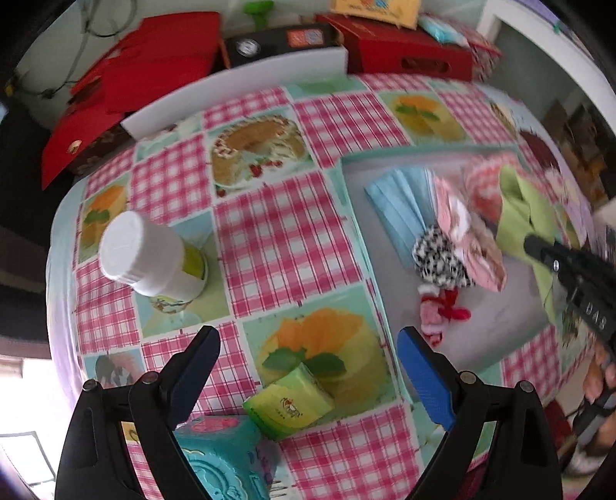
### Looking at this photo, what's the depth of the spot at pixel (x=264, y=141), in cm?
It's about 25.0 centimeters away.

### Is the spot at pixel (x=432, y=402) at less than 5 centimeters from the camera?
no

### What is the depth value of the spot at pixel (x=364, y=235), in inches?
8.3 inches from the camera.

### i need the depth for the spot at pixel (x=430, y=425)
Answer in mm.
Approximately 166 millimeters.

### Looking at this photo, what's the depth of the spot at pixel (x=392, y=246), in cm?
I'd estimate 20.8 centimeters.

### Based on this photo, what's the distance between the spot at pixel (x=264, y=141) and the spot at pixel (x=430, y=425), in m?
The distance is about 0.356 meters.

